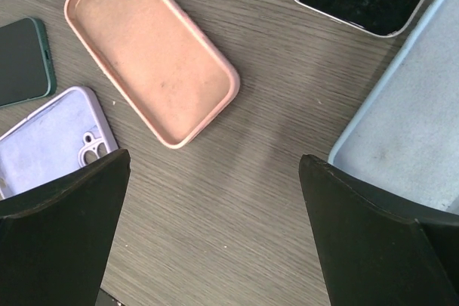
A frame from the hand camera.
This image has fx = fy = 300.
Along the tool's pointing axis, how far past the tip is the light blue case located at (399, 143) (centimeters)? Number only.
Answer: 1.8
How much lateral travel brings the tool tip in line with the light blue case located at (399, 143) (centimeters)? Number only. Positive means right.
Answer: +10.7
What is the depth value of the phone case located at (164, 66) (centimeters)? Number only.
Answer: 21.5
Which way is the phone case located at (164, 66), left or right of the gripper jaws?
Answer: left
